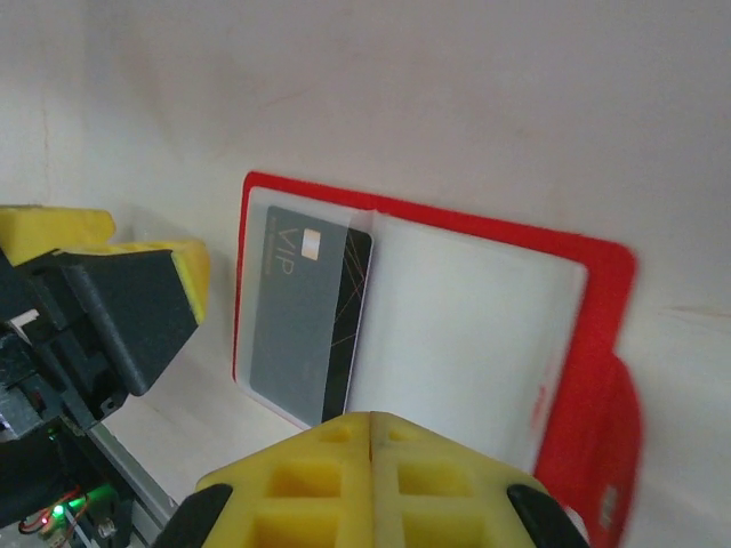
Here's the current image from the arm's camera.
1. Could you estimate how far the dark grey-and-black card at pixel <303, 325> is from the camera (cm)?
approx. 18.9 centimeters
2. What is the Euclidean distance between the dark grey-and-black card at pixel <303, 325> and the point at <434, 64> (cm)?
approx. 11.1 centimeters
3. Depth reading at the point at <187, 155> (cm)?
approx. 23.6 centimeters
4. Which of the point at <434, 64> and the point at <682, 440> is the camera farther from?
the point at <434, 64>
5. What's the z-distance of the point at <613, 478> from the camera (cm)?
approx. 12.6 centimeters
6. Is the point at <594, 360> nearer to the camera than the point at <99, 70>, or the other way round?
the point at <594, 360>
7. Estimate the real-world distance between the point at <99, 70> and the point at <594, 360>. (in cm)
approx. 32.3 centimeters
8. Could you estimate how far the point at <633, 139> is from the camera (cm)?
approx. 11.5 centimeters
